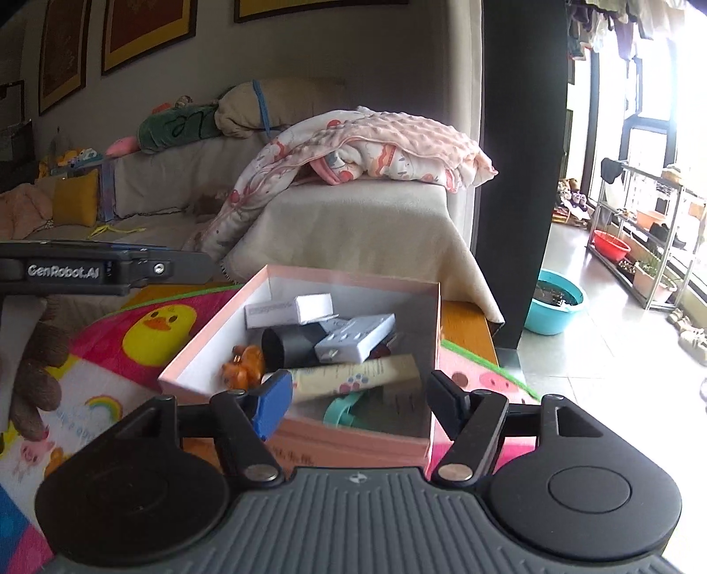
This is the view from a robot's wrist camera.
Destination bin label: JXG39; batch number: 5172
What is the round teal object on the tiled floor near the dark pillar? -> A plastic basin
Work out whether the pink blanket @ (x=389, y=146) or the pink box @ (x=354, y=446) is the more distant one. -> The pink blanket
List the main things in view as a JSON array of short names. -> ["pink open box", "patterned cloth", "sofa", "blanket", "yellow cushion", "dark pillar", "basin", "shelf rack", "shoes", "hanging laundry", "framed wall pictures"]
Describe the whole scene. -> A pink open box filled with small items sits on a colorful cartoon-patterned cloth in front of a black gripper. Behind it is a covered sofa with blankets and other things piled on it. To the right, past a dark pillar, is a bright tiled area with a shelf rack, shoes and hanging laundry.
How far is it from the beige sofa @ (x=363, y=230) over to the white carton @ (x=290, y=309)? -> Approximately 16.4 cm
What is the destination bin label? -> JXG39
